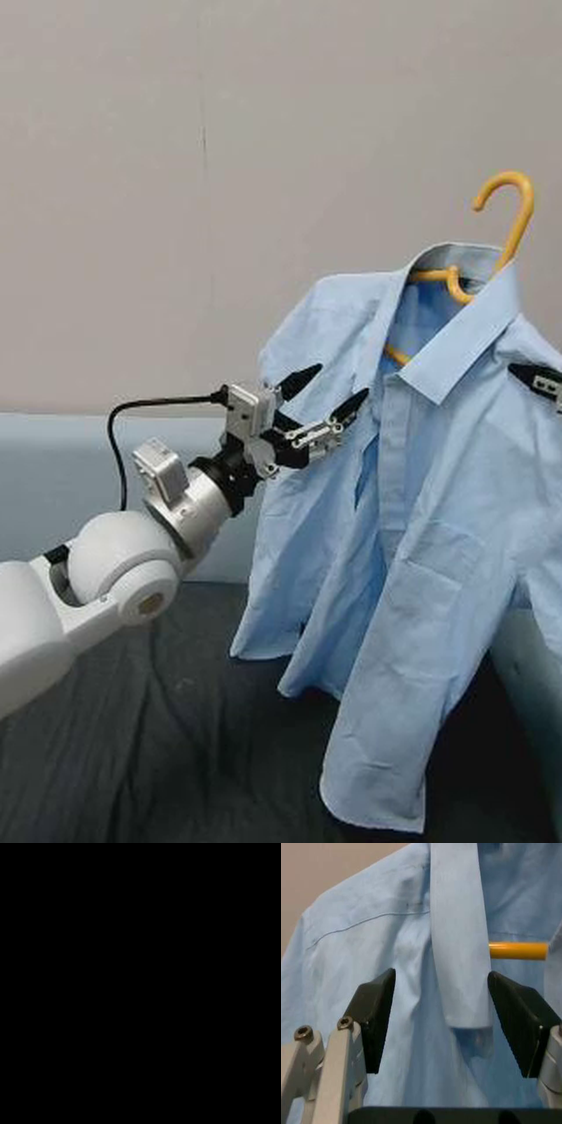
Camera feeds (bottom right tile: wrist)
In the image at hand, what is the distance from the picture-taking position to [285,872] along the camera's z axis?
43.8 centimetres

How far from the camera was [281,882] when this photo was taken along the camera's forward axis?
432mm

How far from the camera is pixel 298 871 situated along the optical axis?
455mm

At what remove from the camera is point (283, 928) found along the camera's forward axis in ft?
1.417

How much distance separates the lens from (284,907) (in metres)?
0.435

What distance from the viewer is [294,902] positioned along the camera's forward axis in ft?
1.467
